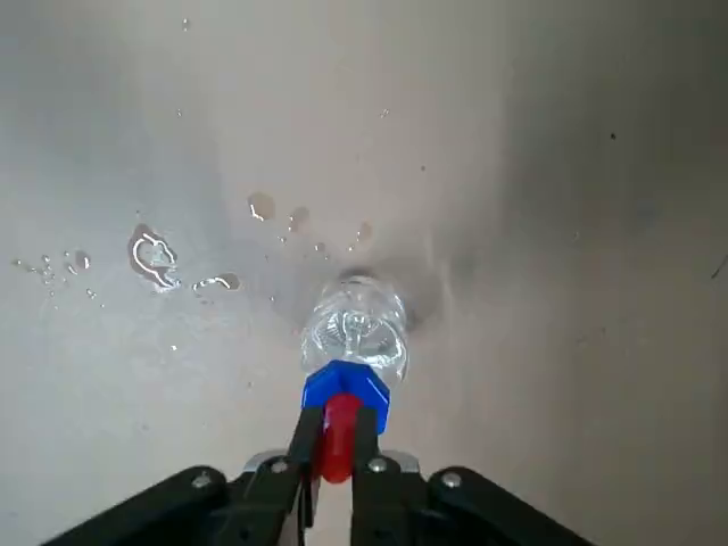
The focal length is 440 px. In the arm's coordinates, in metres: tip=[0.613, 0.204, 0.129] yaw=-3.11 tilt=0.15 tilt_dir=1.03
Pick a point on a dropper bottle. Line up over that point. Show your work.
Dropper bottle: pixel (355, 330)
Spot straight below the gripper: (341, 429)
Offset right in the picture ≈ -0.002 m
Offset up in the picture ≈ 0.012 m
Picture right, in the arm's axes = (cos(yaw), sin(yaw)) = (cos(-3.11), sin(-3.11)) = (-1.000, -0.032)
Picture up, in the arm's axes = (-sin(yaw), cos(yaw)) = (0.032, -1.000)
Move = offset right · picture right + offset up · picture up = -0.002 · (-1.000, -0.032) + 0.012 · (0.032, -1.000) = (0.002, -0.012) m
Target = tip + move = (0.613, 0.204) + (0.002, -0.012) = (0.615, 0.192) m
Length of the move = √(0.002² + (-0.012)²) = 0.012 m
Lined up to begin with (within 0.02 m)? 0.012 < 0.02, so yes
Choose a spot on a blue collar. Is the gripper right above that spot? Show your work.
Blue collar: pixel (344, 390)
Spot straight below the gripper: (341, 429)
Offset right in the picture ≈ -0.001 m
Offset up in the picture ≈ 0.006 m
Picture right, in the arm's axes = (cos(yaw), sin(yaw)) = (cos(-3.11), sin(-3.11)) = (-1.000, -0.032)
Picture up, in the arm's axes = (-sin(yaw), cos(yaw)) = (0.032, -1.000)
Move = offset right · picture right + offset up · picture up = -0.001 · (-1.000, -0.032) + 0.006 · (0.032, -1.000) = (0.001, -0.006) m
Target = tip + move = (0.613, 0.204) + (0.001, -0.006) = (0.614, 0.198) m
Length of the move = √(0.001² + (-0.006)²) = 0.006 m
Lined up (within 0.02 m)? 0.006 < 0.02, so yes
